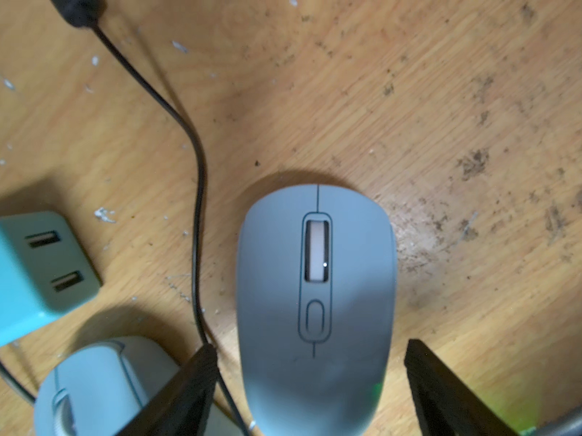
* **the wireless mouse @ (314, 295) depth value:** 8.1 cm
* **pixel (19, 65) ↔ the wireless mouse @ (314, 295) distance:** 14.7 cm
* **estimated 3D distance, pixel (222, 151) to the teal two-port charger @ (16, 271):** 8.5 cm
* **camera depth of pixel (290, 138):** 10.1 cm
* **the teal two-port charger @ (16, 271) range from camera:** 9.6 cm
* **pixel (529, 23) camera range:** 8.5 cm
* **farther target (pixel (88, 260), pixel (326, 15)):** pixel (88, 260)
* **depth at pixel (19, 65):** 10.6 cm
